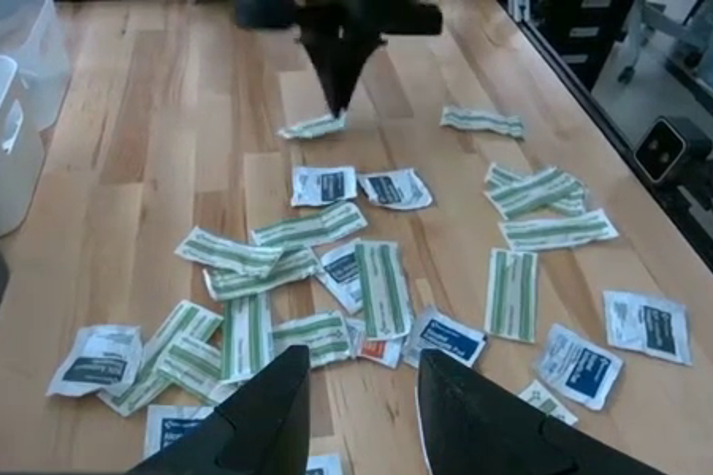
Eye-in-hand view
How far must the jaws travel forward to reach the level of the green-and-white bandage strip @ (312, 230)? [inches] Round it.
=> Roughly 12in.
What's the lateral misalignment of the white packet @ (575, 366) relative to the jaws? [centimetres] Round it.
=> 15cm right.
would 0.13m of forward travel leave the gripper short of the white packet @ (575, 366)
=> Yes.
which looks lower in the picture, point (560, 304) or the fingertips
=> The fingertips.
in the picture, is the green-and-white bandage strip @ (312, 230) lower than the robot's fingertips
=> No.
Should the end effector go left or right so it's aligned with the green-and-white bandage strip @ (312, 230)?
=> Left.
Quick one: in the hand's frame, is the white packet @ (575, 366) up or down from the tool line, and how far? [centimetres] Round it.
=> 11cm down.
